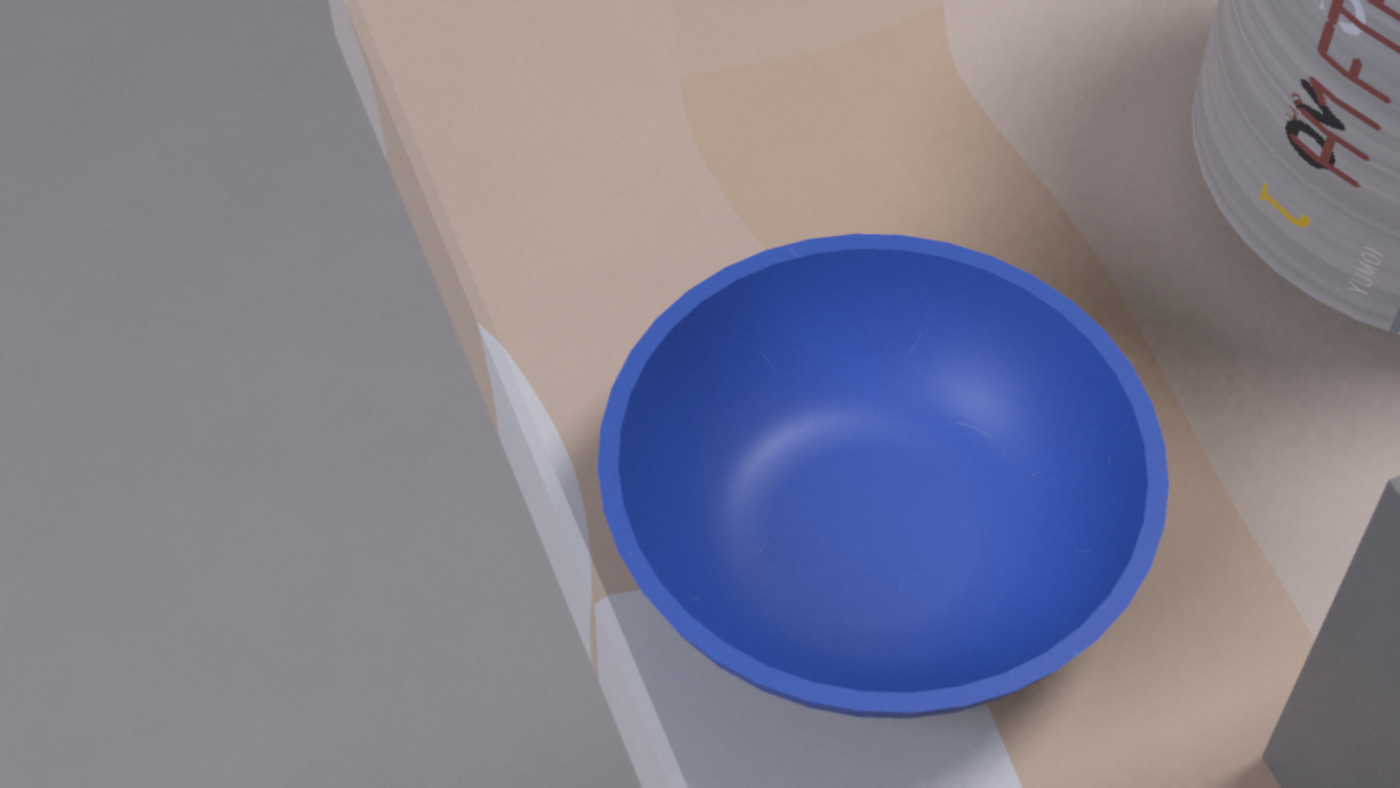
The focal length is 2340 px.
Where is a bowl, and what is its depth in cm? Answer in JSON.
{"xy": [882, 475], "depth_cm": 36.4}
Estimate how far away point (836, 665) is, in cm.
34.3
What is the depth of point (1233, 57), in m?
0.37
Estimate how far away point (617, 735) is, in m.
1.16
